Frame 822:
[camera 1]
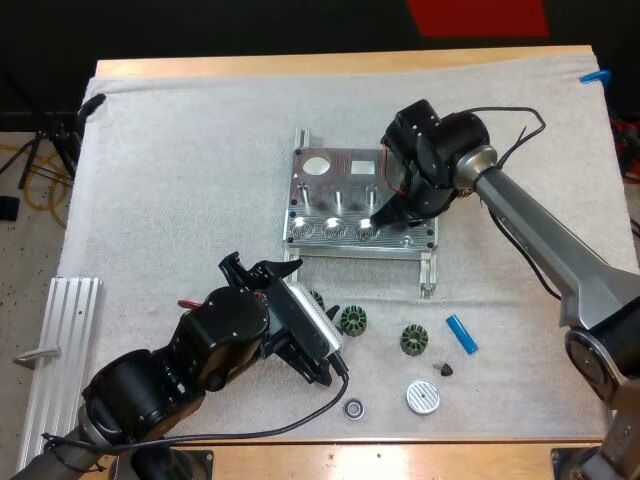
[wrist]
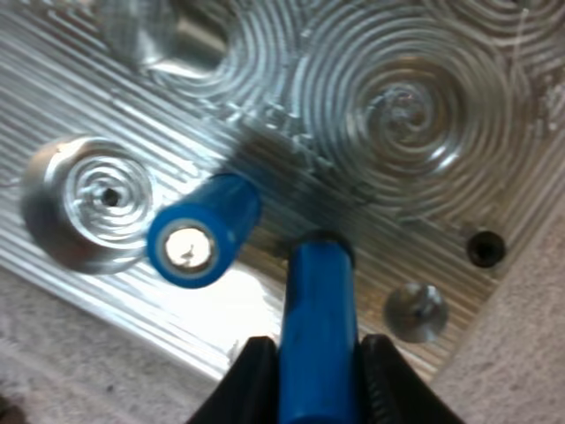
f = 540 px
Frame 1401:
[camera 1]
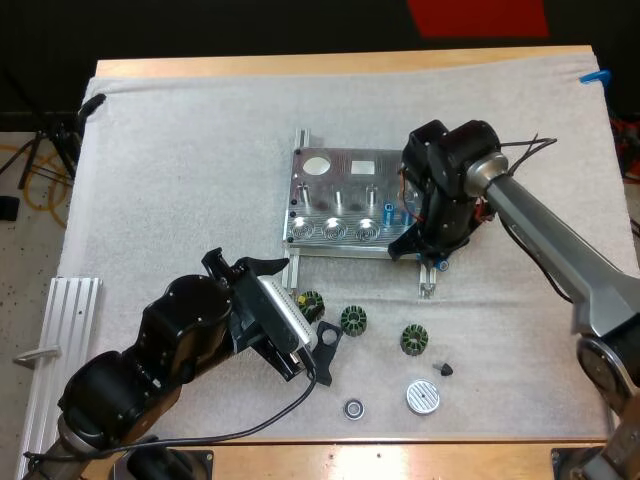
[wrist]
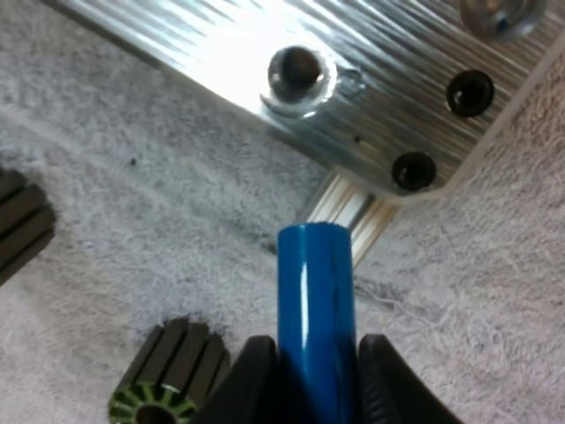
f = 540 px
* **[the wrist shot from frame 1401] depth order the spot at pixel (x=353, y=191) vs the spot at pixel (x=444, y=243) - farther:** The spot at pixel (x=444, y=243)
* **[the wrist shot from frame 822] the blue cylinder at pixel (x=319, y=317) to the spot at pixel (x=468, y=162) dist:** 6.6 centimetres
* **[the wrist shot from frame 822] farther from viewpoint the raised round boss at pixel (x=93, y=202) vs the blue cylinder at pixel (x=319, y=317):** The raised round boss
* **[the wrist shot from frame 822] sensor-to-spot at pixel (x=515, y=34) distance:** 13.9 centimetres
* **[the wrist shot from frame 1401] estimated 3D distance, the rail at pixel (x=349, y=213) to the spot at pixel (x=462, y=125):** 6.1 centimetres
